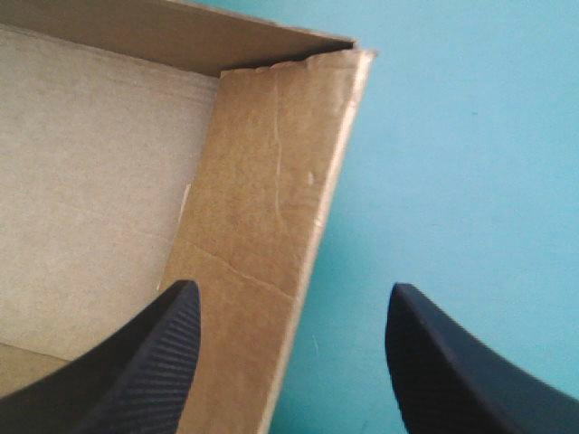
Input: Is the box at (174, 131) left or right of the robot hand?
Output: left
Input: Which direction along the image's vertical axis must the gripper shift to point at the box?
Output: up
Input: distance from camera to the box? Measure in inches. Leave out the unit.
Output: 10.1
